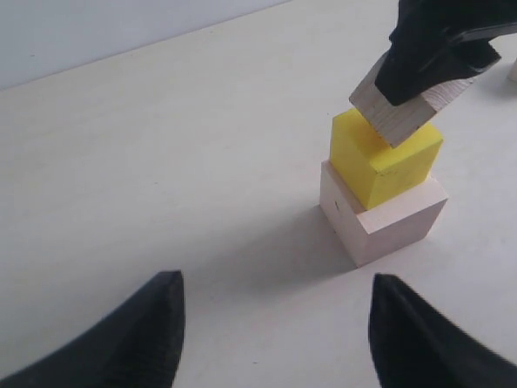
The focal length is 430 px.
From fingertips to the small wooden cube at <372, 234>, what's the distance?
24.8 centimeters
How far off is the yellow cube at <378, 172> from whoever took this picture?
31.0 centimeters
gripper has to go left to reach the yellow cube at <378, 172>?
nope
